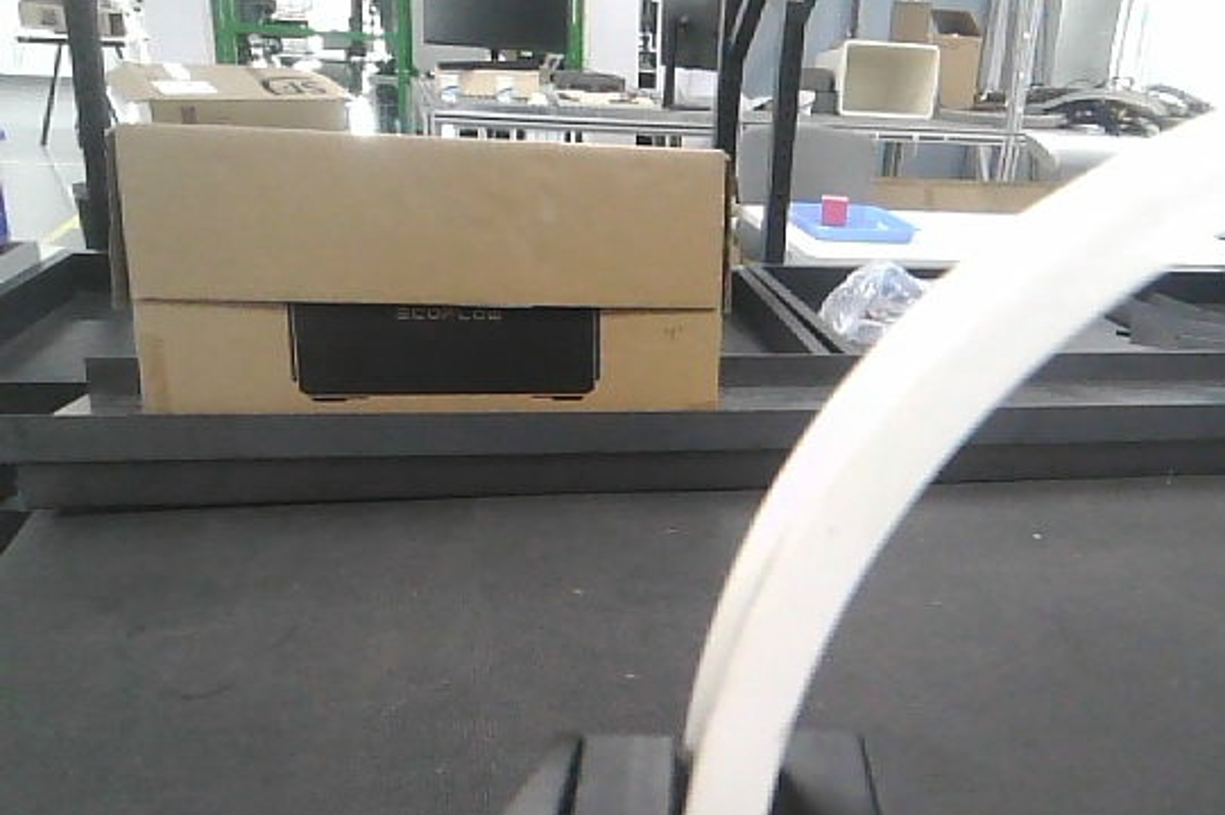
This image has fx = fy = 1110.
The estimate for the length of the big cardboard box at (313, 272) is 18 inches.
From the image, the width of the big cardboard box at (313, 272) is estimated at 8 inches.
